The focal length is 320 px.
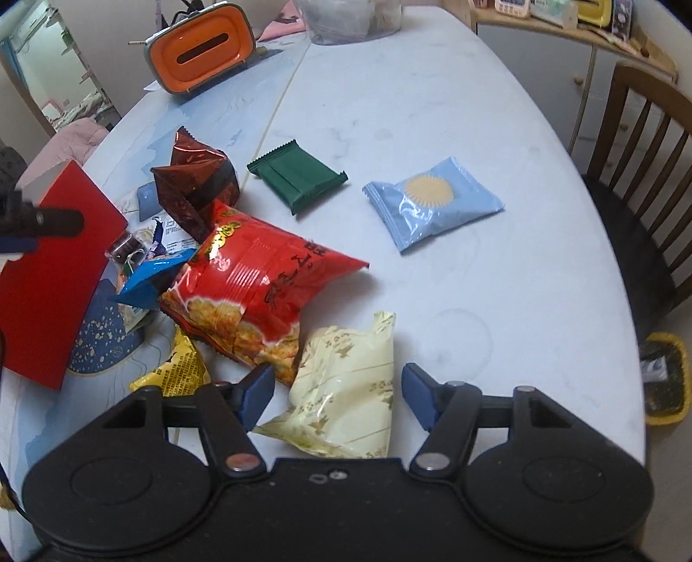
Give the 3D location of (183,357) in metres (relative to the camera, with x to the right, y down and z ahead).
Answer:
(-0.088, 0.036, 0.164)

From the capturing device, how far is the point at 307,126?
1.010 feet

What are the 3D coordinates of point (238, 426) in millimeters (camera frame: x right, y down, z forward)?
(-24, 32, 70)

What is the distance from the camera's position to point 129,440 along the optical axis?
55 millimetres

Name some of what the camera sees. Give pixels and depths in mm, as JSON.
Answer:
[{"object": "green packet", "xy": [299, 177], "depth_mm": 248}, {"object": "blue packet", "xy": [151, 276], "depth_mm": 167}, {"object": "red chip bag", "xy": [259, 276], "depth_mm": 150}, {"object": "cream packet", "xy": [346, 389], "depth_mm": 119}]

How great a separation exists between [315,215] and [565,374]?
8.01 inches

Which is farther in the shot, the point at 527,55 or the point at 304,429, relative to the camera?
the point at 527,55

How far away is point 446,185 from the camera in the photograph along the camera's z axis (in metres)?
0.210

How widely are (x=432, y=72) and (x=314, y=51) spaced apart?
0.248m

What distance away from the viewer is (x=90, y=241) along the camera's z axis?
0.824 feet

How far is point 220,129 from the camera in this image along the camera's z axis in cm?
35.3

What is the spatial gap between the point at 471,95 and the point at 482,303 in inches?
10.32

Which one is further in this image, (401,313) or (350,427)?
(401,313)

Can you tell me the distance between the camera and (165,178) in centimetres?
18.2

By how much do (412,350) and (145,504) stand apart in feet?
0.509

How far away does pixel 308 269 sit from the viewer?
0.162m

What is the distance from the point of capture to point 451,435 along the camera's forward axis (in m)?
0.066

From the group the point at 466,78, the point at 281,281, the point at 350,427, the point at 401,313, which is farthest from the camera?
the point at 466,78
